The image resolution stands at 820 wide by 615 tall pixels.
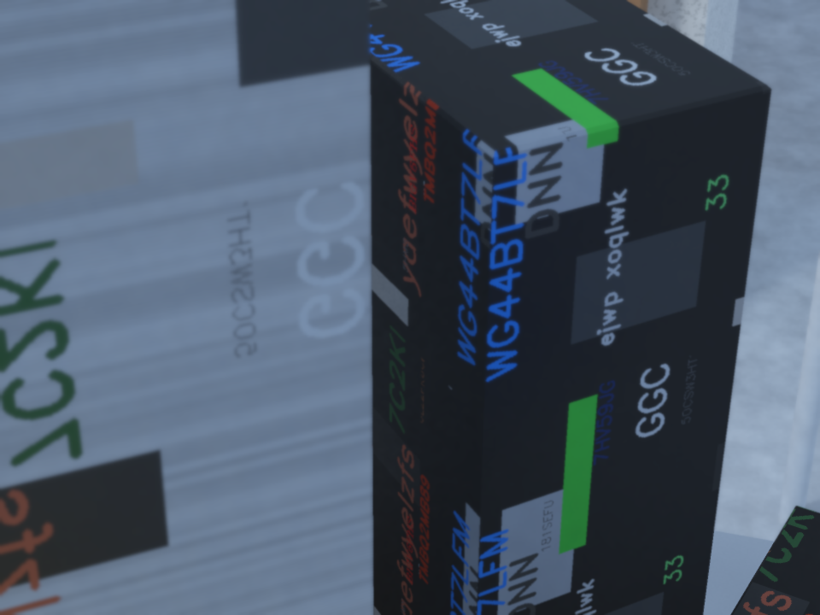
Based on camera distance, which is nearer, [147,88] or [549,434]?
[147,88]

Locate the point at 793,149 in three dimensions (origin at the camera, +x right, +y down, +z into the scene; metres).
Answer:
(0.622, -0.257, 2.793)

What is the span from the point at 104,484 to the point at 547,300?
0.377 ft

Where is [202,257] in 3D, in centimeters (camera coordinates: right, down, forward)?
(-2.8, -0.7, 23.4)

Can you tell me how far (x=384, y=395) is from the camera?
1.256 feet

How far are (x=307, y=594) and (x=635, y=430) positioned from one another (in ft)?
0.371

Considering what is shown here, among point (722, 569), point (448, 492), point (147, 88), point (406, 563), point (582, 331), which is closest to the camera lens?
point (147, 88)

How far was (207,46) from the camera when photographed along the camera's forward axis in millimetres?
218

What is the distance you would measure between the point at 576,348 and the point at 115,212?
0.140 m

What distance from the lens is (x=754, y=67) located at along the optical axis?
120.43 inches

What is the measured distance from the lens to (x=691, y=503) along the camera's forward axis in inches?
15.16

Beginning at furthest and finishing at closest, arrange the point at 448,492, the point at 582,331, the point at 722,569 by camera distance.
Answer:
the point at 722,569 > the point at 448,492 > the point at 582,331

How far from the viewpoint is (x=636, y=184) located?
33.0 centimetres

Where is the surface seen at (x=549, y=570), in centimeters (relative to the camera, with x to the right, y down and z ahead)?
(3.0, 5.7, 37.3)

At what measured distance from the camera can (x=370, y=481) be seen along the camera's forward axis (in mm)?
266

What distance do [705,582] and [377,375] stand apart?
93 mm

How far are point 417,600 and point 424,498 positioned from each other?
0.032 metres

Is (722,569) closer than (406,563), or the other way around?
(406,563)

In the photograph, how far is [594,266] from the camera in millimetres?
335

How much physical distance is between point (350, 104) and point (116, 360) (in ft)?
0.156

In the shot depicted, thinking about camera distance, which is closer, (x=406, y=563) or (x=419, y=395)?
(x=419, y=395)

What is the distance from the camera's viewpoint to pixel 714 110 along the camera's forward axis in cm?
33.0

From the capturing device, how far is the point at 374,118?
1.151 ft
